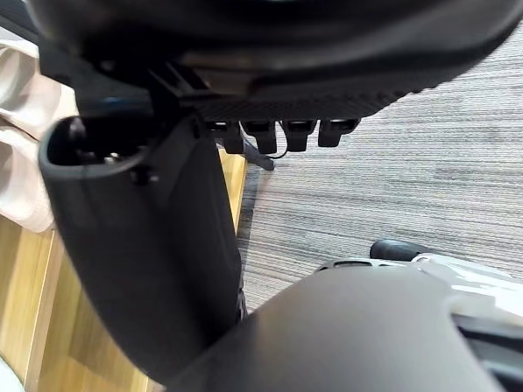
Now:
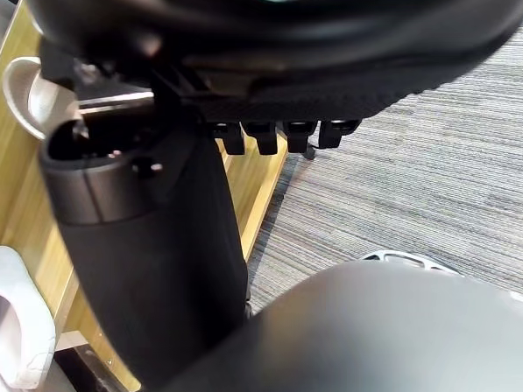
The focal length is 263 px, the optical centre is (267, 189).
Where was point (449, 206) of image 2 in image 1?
[404, 186]
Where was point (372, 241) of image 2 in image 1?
[344, 234]
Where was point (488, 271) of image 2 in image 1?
[452, 239]
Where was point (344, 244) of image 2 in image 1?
[319, 244]
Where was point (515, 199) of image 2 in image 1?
[459, 168]
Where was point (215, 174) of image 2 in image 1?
on the gripper
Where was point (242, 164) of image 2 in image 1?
hidden
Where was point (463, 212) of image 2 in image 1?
[417, 189]
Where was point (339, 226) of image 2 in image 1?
[310, 227]
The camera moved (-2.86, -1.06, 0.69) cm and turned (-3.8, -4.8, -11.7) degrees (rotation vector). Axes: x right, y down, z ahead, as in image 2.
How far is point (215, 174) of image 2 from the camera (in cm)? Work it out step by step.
Same point in image 1: it moves with the camera, so can't triangulate
Depth ≈ 6.1 cm
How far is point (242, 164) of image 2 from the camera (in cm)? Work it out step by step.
Same point in image 1: hidden, so can't triangulate
Depth ≈ 53.4 cm
